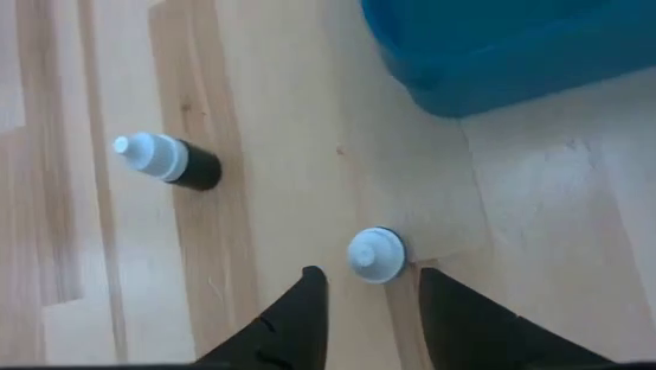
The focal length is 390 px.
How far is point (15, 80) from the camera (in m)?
0.219
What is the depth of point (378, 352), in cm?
15.3
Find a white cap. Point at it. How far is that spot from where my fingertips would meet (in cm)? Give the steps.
Where the fingertips would meet: at (374, 281), depth ≈ 10.9 cm
White cap: at (377, 259), depth ≈ 11.4 cm
Forward = object depth − fingertip depth = 11.4 − 10.9 = 0.5 cm
Right of the fingertips ≈ 0.1 cm
Down from the fingertips ≈ -0.6 cm
Distance = √(forward² + right² + down²) = √(0.5² + 0.1² + (-0.6)²) = 0.8 cm
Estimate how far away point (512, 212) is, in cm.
14.5
